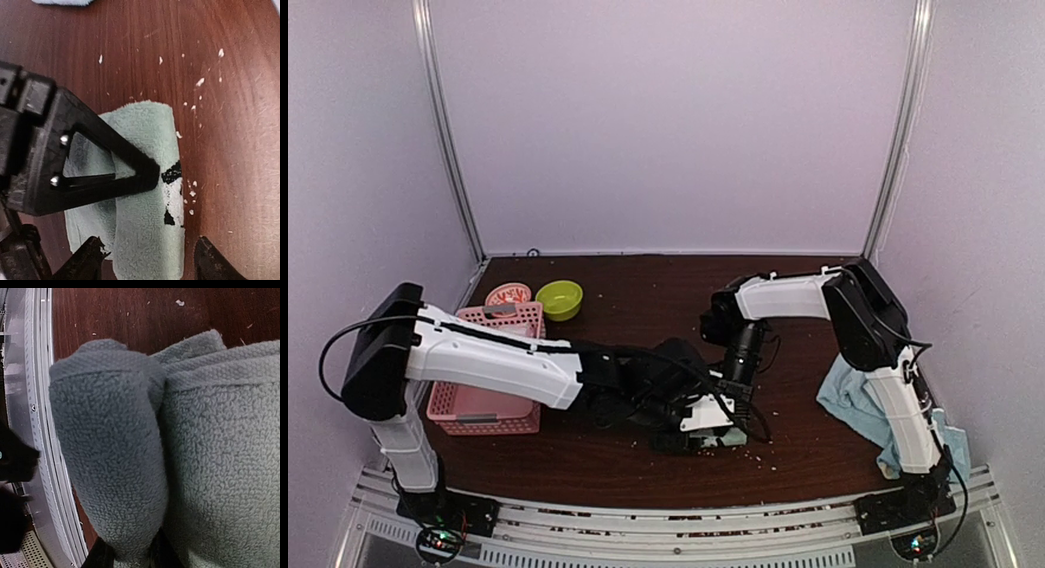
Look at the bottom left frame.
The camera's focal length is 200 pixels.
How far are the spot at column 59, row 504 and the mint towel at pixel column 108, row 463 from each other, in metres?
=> About 0.246 m
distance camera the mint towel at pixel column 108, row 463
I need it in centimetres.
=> About 5.7 cm
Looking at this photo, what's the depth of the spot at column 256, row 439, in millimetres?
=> About 52 mm
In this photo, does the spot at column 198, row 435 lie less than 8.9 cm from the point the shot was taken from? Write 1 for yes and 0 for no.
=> 1
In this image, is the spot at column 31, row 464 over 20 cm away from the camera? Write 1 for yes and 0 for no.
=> 0
